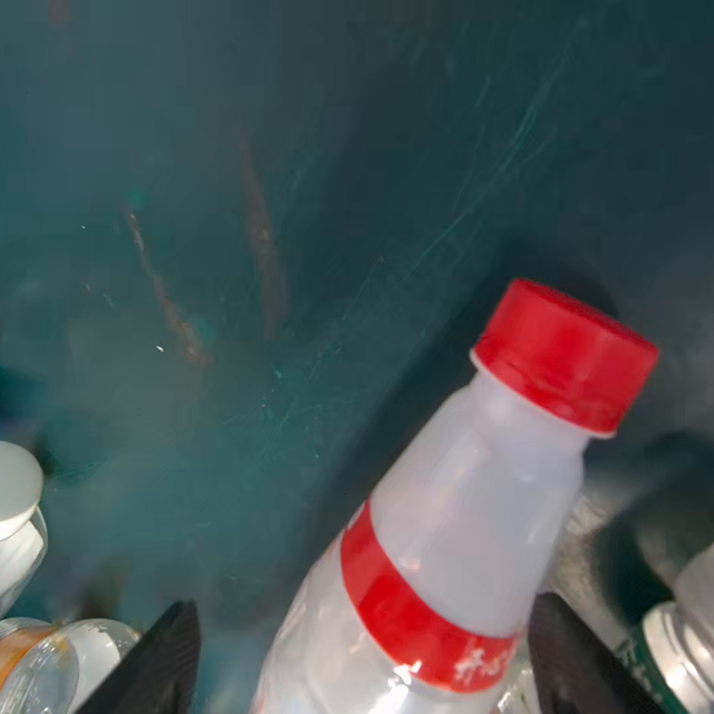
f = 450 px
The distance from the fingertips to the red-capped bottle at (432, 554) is 2.4 cm.
